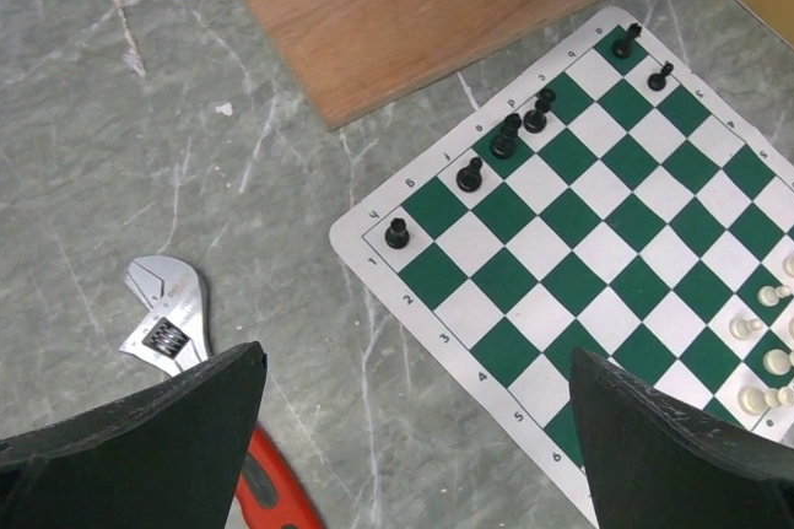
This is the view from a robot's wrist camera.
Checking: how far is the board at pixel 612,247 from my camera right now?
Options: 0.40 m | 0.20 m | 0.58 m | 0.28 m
0.40 m
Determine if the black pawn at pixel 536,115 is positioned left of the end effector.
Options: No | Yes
No
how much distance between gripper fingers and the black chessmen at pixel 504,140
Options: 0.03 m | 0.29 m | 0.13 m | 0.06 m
0.29 m
